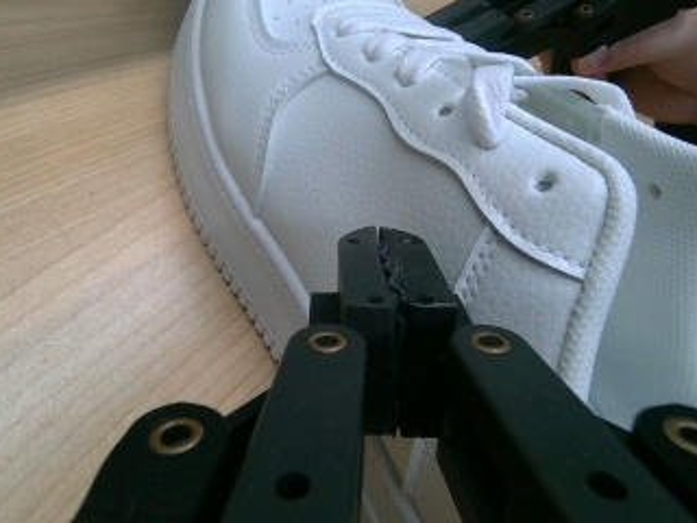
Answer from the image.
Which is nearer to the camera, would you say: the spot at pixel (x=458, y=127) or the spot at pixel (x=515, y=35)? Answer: The spot at pixel (x=458, y=127) is closest.
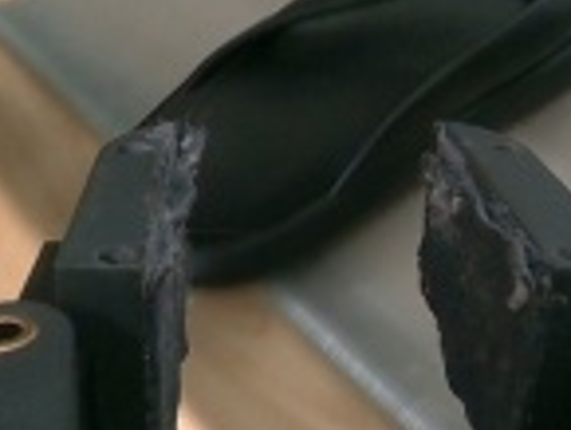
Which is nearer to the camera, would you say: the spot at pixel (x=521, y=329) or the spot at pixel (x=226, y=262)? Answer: The spot at pixel (x=521, y=329) is closest.
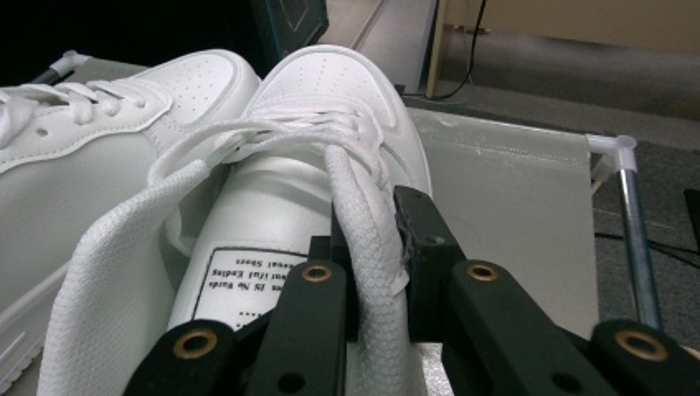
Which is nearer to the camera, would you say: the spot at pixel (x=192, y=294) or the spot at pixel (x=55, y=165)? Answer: The spot at pixel (x=192, y=294) is closest.
